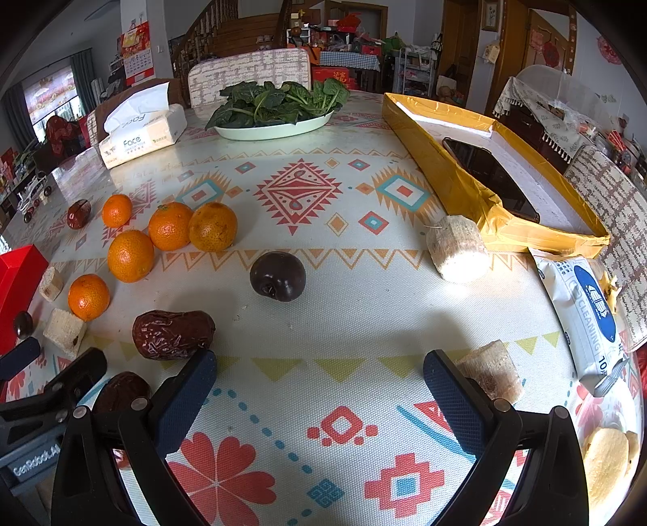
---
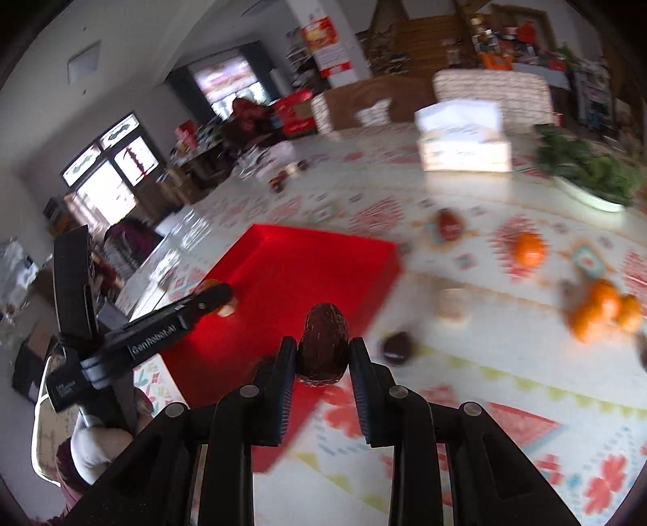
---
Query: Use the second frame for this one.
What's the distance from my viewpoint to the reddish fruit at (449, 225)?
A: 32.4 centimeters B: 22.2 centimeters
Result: B
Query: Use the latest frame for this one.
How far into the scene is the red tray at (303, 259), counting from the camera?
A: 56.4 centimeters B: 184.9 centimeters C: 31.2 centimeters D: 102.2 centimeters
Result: C
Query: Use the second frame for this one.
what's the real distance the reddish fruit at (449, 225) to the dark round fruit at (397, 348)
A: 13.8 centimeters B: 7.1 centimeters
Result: A
